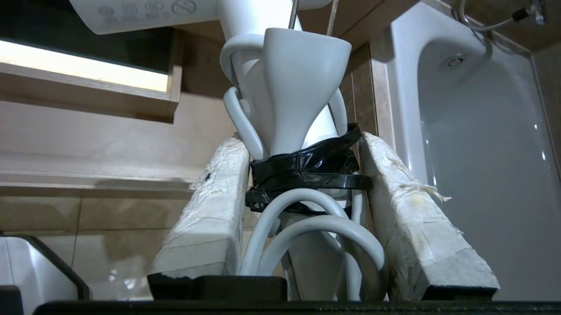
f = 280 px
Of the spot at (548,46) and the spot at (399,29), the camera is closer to the spot at (399,29).
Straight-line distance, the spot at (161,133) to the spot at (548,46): 1.439 metres.
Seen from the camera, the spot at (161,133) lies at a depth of 0.681 metres.
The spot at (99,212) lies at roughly 0.795 metres from the camera.
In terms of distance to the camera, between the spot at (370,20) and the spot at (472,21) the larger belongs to the spot at (472,21).
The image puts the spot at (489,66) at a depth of 0.968 metres.
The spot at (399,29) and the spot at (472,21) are 0.445 metres apart.
